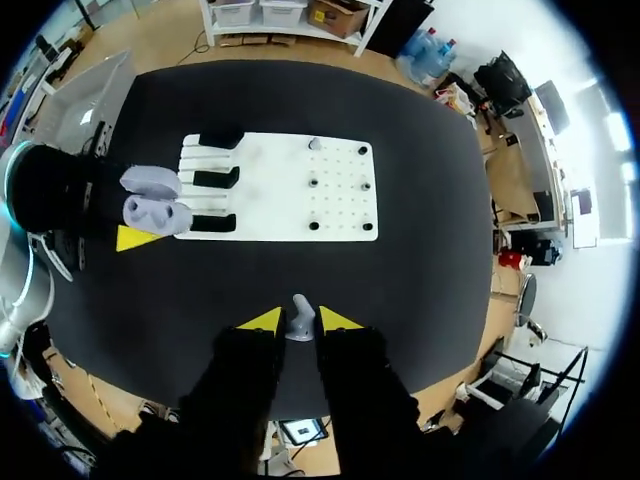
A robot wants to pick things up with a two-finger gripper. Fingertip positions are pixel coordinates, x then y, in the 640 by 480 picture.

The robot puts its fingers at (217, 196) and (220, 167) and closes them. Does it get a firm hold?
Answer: Yes

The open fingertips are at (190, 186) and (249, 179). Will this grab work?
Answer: Yes

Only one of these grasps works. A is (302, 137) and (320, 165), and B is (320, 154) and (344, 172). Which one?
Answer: A

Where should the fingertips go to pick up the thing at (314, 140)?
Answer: [[295, 145], [329, 156]]

